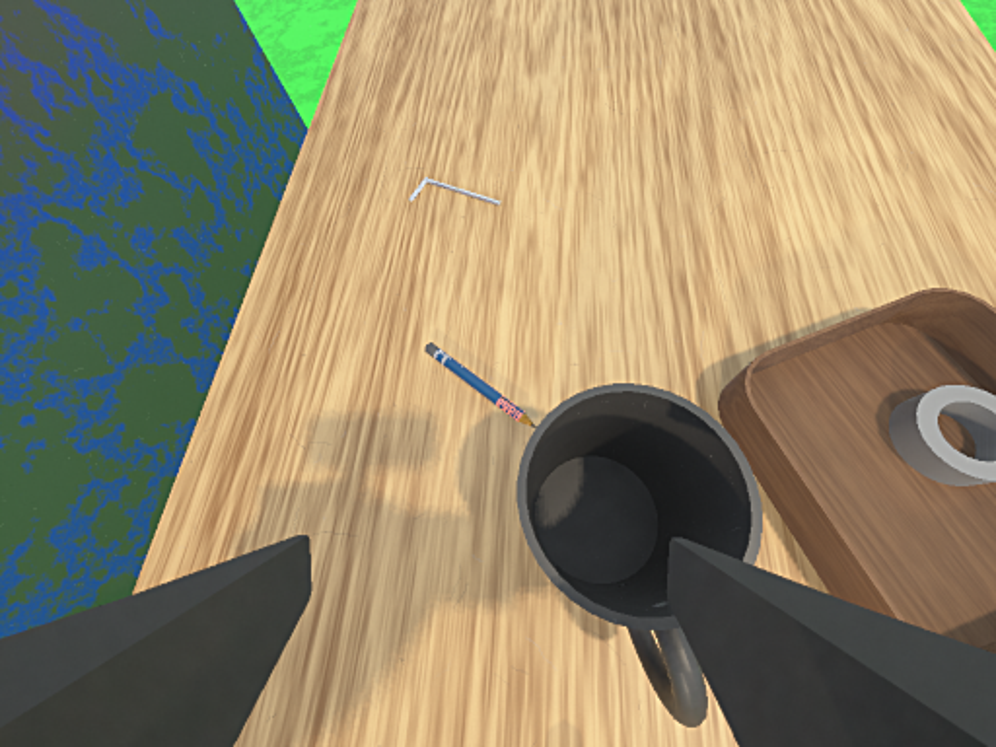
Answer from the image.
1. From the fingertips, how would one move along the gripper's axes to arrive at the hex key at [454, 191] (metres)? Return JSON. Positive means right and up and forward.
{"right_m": -0.033, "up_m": 0.184, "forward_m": 0.261}
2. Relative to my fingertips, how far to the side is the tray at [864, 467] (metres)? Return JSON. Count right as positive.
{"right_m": 0.207}
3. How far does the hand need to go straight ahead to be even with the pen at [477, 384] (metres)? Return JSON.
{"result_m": 0.162}
